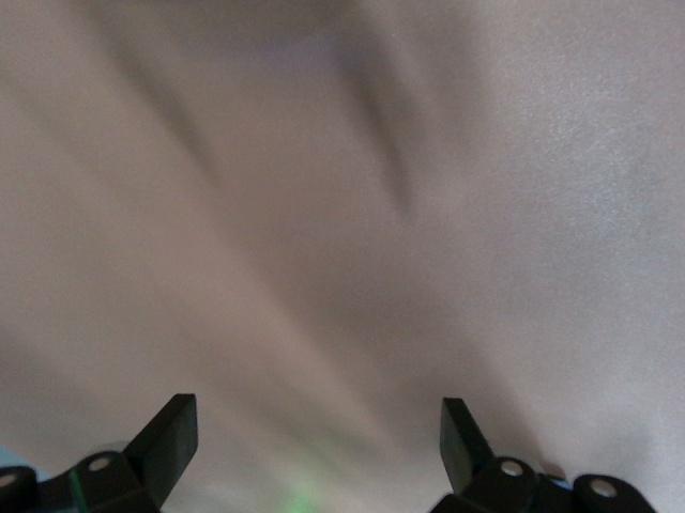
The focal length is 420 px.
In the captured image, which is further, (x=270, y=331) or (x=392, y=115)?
(x=270, y=331)

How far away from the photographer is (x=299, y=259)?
0.785ft

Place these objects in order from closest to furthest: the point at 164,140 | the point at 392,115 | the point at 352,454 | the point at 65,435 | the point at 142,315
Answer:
the point at 392,115
the point at 164,140
the point at 142,315
the point at 352,454
the point at 65,435

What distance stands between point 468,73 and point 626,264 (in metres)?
0.119

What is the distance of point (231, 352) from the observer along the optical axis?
31.8 cm

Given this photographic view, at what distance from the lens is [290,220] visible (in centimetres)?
22.3

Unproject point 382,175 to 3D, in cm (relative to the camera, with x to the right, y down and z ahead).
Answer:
(1.7, -4.0, 19.3)

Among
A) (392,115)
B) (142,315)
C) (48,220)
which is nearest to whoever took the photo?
(392,115)

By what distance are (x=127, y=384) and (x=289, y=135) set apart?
326 millimetres

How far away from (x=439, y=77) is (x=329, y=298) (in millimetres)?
142

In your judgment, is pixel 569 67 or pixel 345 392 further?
pixel 345 392

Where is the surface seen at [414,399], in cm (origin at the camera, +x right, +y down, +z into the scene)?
(5.0, 10.1, 30.3)

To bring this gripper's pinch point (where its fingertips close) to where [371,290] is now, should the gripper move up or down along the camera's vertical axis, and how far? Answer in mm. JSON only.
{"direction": "up", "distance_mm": 45}

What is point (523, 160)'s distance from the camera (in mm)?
174

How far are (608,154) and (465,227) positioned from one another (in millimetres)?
65

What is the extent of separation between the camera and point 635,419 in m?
0.264

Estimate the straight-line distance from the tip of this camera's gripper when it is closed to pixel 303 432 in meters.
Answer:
0.234

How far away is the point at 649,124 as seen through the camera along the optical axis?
0.154m

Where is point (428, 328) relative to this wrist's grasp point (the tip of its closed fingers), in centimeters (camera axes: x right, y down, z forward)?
(6.1, -2.1, 8.8)

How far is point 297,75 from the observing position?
0.565 feet

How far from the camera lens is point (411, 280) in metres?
0.230

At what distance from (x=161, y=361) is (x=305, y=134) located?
0.851 ft

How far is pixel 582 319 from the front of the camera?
22.0 centimetres

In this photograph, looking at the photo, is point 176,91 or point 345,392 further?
point 345,392

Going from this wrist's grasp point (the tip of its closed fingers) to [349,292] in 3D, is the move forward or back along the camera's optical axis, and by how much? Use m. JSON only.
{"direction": "forward", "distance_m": 0.083}

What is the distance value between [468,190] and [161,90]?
0.488 feet

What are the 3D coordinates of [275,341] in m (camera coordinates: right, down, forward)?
(-0.050, 0.057, 0.296)
